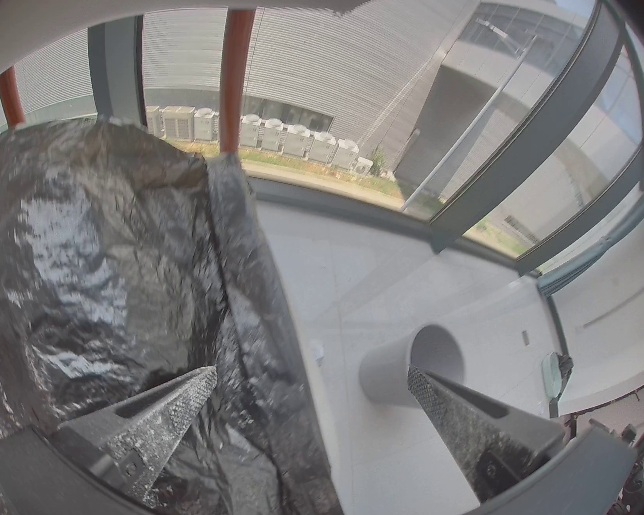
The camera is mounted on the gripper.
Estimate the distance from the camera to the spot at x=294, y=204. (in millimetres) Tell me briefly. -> Close to 812 mm.
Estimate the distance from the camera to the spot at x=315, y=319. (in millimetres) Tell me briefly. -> Close to 605 mm.
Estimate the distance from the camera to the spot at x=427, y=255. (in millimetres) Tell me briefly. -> Close to 1022 mm.
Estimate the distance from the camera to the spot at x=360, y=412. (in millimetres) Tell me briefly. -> Close to 495 mm.
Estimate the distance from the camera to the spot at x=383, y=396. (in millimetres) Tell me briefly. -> Close to 454 mm.
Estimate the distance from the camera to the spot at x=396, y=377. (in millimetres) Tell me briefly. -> Close to 396 mm.
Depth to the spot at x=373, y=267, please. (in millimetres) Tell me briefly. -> 815 mm, roughly.
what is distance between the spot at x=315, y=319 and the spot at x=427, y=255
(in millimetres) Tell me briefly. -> About 742 mm, straight-line.
